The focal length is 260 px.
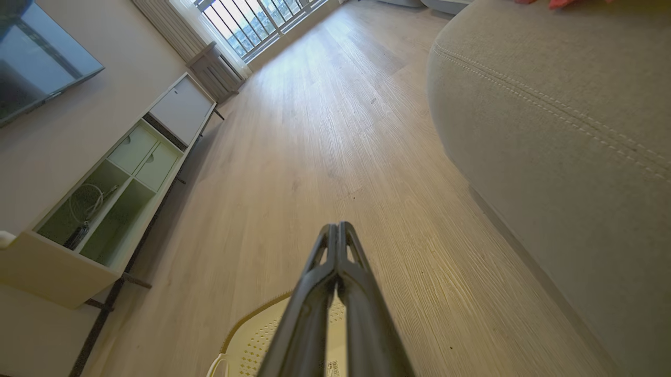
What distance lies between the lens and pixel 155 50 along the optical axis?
2.66m

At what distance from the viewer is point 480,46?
0.965 ft

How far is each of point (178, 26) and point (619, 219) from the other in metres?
3.78

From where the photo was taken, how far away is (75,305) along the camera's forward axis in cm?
112.5

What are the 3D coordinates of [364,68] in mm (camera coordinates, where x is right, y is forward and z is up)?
(164, 1394, 642)

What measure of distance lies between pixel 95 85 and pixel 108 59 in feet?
1.29

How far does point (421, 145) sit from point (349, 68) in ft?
3.18

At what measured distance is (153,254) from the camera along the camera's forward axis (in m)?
1.42

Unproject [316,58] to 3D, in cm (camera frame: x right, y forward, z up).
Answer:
(-14.1, 208.3, 104.0)

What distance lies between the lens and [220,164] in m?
1.76

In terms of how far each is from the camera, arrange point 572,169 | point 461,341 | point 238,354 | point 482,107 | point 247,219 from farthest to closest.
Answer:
point 247,219, point 238,354, point 461,341, point 482,107, point 572,169

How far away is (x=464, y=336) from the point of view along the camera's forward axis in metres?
0.42

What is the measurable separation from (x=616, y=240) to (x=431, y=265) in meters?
0.38

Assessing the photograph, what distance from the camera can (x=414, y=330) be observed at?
1.535ft

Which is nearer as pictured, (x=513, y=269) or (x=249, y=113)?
(x=513, y=269)

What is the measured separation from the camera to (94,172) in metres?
1.29

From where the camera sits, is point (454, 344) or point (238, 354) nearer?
point (454, 344)

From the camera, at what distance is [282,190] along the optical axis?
3.472 feet

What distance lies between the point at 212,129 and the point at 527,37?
283.1 cm

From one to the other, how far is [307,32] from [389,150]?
9.486 ft

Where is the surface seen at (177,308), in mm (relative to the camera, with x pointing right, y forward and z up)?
(-589, 961, -458)

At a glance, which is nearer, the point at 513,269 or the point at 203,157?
the point at 513,269

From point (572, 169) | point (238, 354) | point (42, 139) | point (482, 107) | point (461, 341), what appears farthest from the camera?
point (42, 139)
